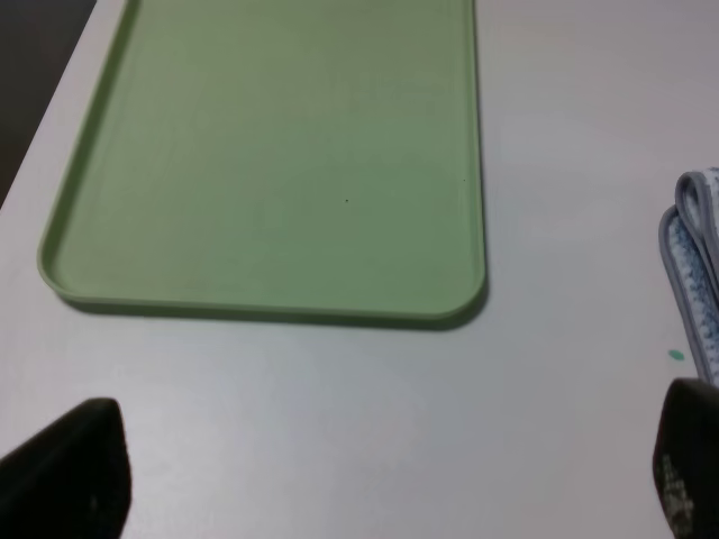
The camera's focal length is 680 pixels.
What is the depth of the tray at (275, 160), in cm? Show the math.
Physical span ≈ 26.8 cm
Edge pixels: (70, 162), (478, 162)
Span in the image = 478 - 70 = 408 px
Distance = focal length · physical span / span in the image = 680 · 26.8 / 408 = 44.7 cm
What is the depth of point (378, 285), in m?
0.41
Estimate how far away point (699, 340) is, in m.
0.39
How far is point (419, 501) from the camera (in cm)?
34.7
